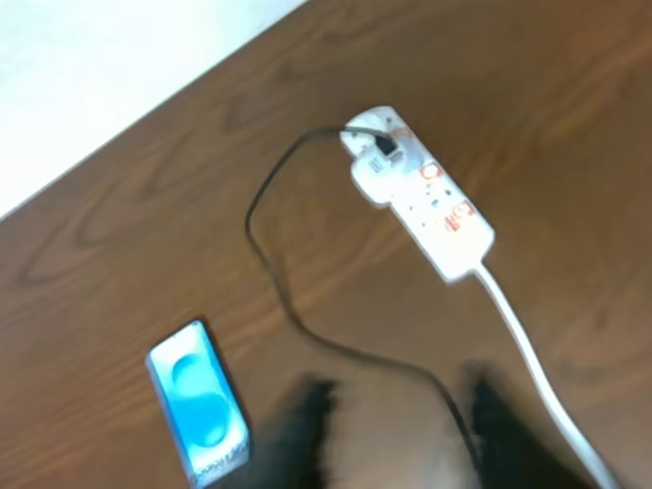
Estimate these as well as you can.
What's the along-axis gap between the gripper tips and the phone? Tell me briefly.
Answer:
29.7 centimeters ahead.
Left or right of the claw is the phone? Tell me briefly.
Answer:
Confirmed: left.
